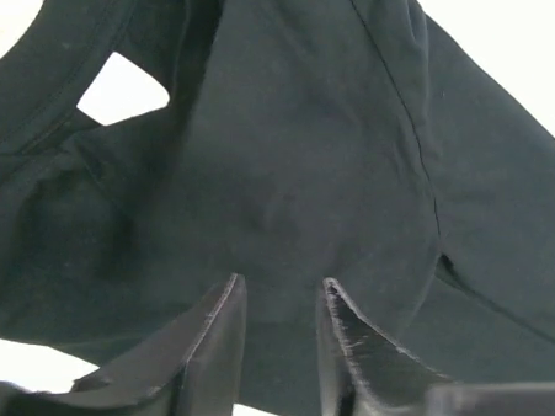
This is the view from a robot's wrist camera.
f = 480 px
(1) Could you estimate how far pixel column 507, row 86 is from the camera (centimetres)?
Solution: 30.5 centimetres.
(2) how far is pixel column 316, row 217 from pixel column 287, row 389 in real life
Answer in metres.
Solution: 0.103 metres.
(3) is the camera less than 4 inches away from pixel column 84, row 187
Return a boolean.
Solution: False
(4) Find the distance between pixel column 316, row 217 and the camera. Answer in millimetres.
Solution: 268 millimetres.
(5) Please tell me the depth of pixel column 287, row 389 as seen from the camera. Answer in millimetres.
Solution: 281 millimetres.
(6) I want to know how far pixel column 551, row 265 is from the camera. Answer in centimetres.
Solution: 35.4 centimetres.
